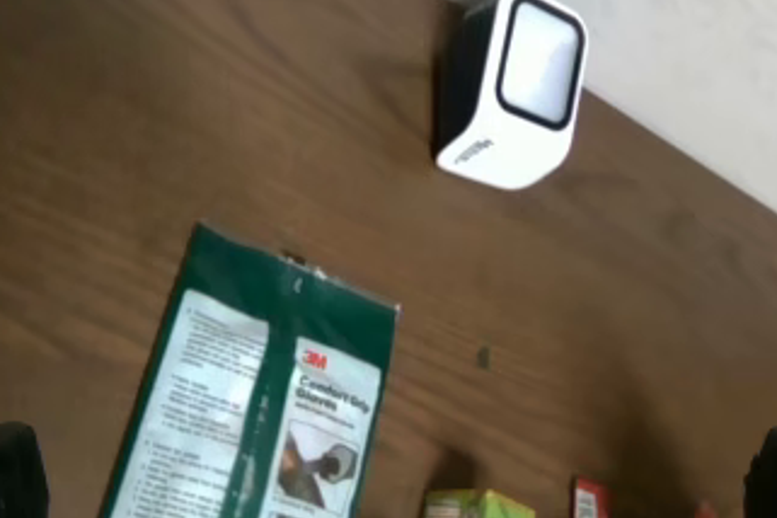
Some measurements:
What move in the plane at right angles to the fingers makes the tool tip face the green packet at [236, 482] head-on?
Approximately 7.8 cm to the left and 23.3 cm down.
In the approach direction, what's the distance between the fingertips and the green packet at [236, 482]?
21.8 cm ahead.
